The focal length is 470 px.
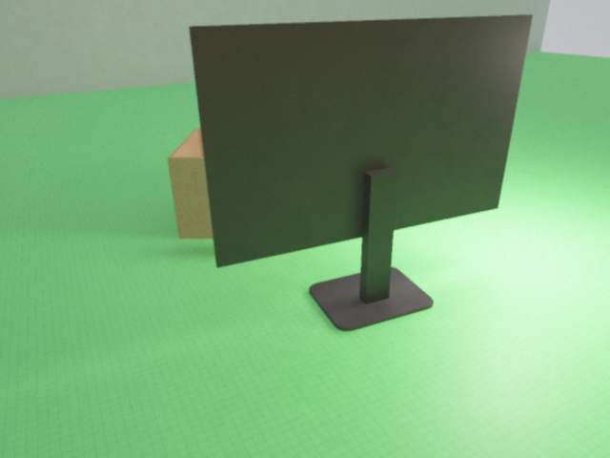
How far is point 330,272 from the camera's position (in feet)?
3.505

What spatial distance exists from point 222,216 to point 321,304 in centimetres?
29.5

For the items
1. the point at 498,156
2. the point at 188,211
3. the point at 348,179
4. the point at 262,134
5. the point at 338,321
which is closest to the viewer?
the point at 262,134

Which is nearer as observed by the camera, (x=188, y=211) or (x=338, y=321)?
(x=338, y=321)

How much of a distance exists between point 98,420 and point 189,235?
23.36 inches

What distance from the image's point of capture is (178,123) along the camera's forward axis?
7.949ft

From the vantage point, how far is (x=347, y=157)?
0.815 m

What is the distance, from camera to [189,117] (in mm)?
2541

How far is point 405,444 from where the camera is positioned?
2.139 ft

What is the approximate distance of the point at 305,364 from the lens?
0.799m

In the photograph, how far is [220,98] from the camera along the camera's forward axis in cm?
69.2

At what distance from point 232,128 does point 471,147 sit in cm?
47.8

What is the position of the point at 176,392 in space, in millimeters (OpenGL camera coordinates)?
(-204, -260, -745)

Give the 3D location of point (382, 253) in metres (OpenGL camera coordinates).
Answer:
(0.149, -0.047, -0.899)

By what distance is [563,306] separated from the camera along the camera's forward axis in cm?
93.5

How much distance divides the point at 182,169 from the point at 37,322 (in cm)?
45.9
